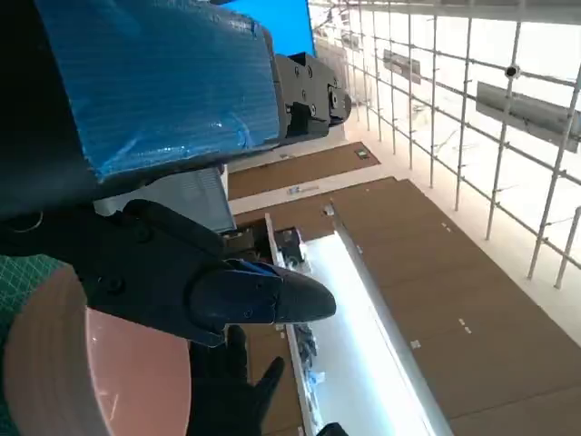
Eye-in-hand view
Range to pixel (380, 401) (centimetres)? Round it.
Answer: 226 centimetres
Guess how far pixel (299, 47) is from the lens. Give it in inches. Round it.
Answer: 45 inches
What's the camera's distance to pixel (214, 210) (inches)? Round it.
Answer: 43 inches
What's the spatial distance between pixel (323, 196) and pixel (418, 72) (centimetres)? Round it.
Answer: 178 centimetres
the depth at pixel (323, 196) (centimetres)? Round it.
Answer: 421 centimetres
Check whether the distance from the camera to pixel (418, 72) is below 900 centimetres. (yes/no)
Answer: yes
